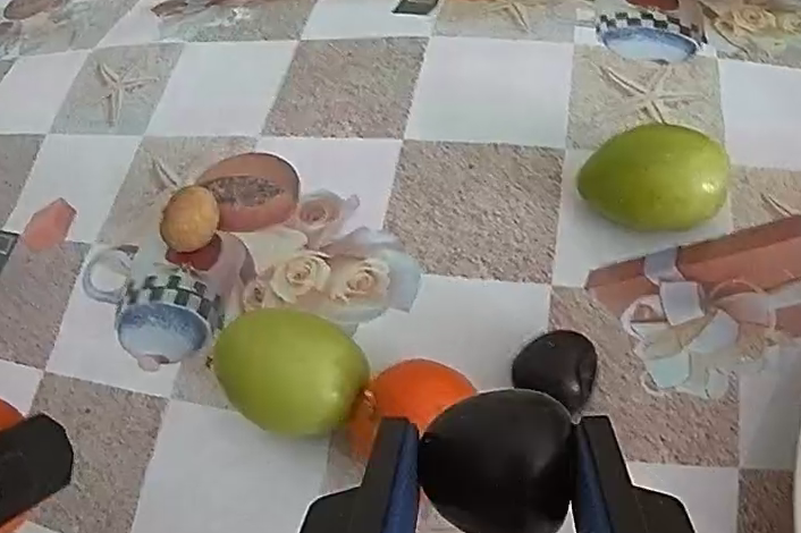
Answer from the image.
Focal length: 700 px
[request] If a pointer moved straight across the picture from left to right, would it pass the tangerine at column 411, row 388 before the green fruit at column 650, row 178?
[reply] Yes
[request] Suppose wrapping paper unrolled sideways across the frame reached the green fruit at column 650, row 178 first and the tangerine at column 411, row 388 second. Which edge, left or right, did it start at?
[reply] Right
